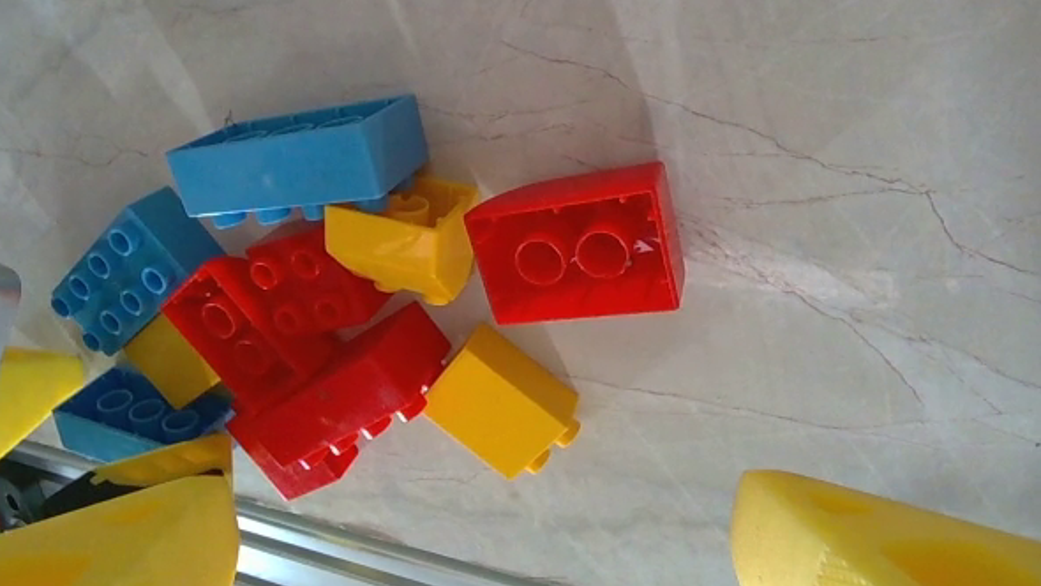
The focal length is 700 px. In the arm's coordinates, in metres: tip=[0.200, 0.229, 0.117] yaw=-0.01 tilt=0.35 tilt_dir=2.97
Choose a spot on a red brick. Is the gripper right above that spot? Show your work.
Red brick: pixel (581, 244)
Spot straight below the gripper: (599, 260)
Offset right in the image ≈ -0.004 m
Offset up in the image ≈ 0.004 m
Image right, in the arm's axes = (cos(yaw), sin(yaw)) = (cos(-0.01), sin(-0.01)) = (1.000, -0.010)
Image up, in the arm's axes = (-sin(yaw), cos(yaw)) = (0.010, 1.000)
Move = offset right × image right + offset up × image up = -0.004 × (1.000, -0.010) + 0.004 × (0.010, 1.000) = (-0.004, 0.004) m
Target = tip + move = (0.200, 0.229) + (-0.004, 0.004) = (0.196, 0.233) m
Length of the move = √((-0.004)² + 0.004²) = 0.006 m
Lined up (within 0.02 m)? 0.006 < 0.02, so yes
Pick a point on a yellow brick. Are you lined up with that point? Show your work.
Yellow brick: pixel (501, 396)
Spot straight below the gripper: (599, 260)
Offset right in the image ≈ -0.027 m
Offset up in the image ≈ -0.050 m
Image right, in the arm's axes = (cos(yaw), sin(yaw)) = (cos(-0.01), sin(-0.01)) = (1.000, -0.010)
Image up, in the arm's axes = (-sin(yaw), cos(yaw)) = (0.010, 1.000)
Move = offset right × image right + offset up × image up = -0.027 × (1.000, -0.010) + (-0.050) × (0.010, 1.000) = (-0.028, -0.050) m
Target = tip + move = (0.200, 0.229) + (-0.028, -0.050) = (0.172, 0.179) m
Length of the move = √((-0.028)² + (-0.050)²) = 0.057 m
Lined up (within 0.02 m)? 0.057 ≥ 0.02, so no
